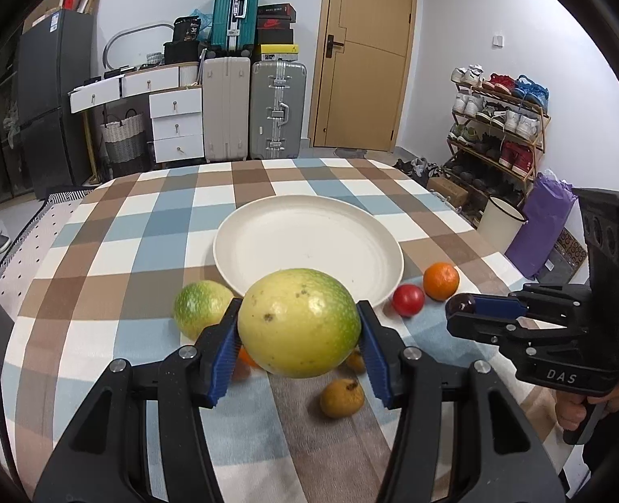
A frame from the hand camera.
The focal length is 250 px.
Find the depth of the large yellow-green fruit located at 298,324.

approximately 84 millimetres

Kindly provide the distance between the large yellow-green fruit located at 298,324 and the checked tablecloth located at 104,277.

approximately 254 millimetres

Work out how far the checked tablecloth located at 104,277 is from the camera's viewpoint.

approximately 206 millimetres

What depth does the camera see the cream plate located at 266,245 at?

approximately 276 millimetres

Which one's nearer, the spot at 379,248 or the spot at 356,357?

the spot at 356,357

